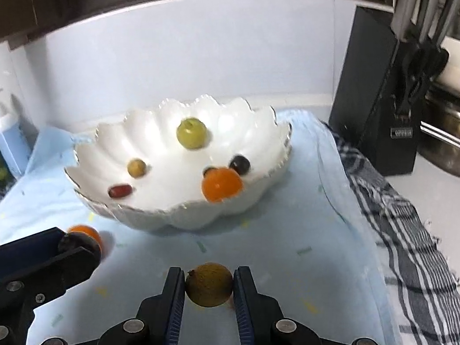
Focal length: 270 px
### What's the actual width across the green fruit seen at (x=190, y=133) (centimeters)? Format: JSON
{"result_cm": 5.2}

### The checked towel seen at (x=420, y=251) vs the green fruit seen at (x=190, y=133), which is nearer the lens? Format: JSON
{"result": "checked towel"}

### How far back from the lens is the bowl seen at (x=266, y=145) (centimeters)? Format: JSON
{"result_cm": 34.0}

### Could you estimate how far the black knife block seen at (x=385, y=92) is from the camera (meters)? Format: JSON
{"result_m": 0.265}

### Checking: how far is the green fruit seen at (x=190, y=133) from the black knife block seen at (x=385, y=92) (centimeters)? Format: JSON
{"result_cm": 27.9}

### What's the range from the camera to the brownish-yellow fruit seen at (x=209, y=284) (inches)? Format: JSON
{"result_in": 4.6}

